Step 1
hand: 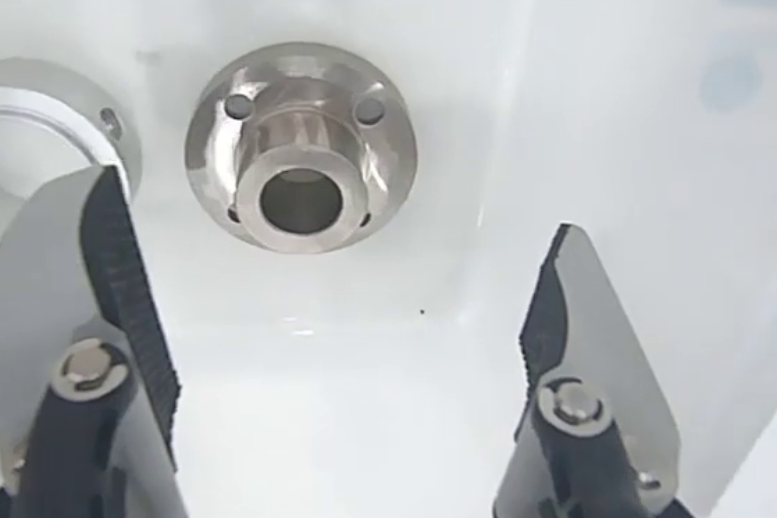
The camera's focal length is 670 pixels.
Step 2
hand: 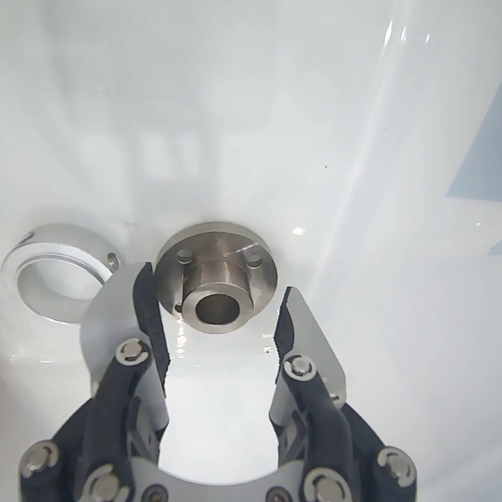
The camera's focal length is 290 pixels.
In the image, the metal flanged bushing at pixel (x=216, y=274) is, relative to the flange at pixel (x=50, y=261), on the right.
